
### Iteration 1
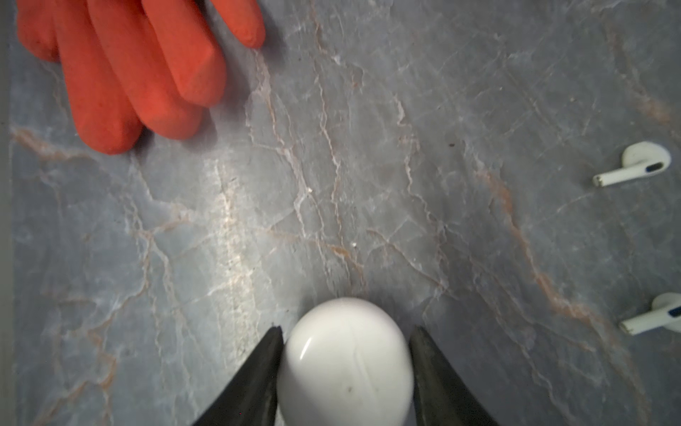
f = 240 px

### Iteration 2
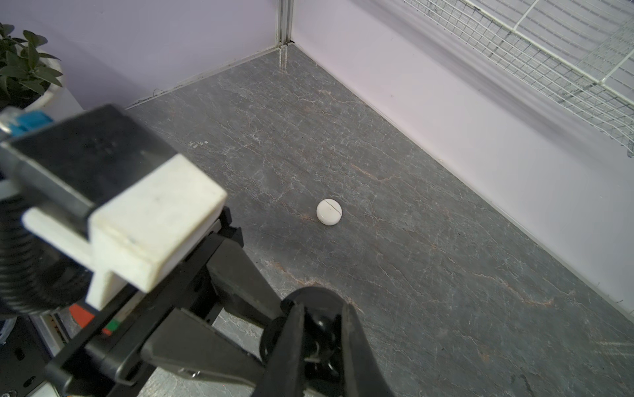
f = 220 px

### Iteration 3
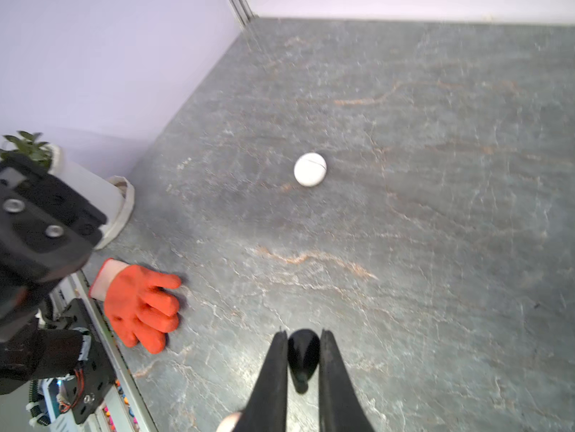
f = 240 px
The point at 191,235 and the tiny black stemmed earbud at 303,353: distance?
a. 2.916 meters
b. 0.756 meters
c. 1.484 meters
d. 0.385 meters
d.
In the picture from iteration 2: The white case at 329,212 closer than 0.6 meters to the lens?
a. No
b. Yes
b.
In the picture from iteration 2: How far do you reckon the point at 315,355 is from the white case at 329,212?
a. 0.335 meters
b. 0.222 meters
a.
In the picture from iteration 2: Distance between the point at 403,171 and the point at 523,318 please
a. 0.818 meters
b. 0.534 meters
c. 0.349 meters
c.
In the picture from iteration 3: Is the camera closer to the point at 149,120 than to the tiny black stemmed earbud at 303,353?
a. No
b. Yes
a.
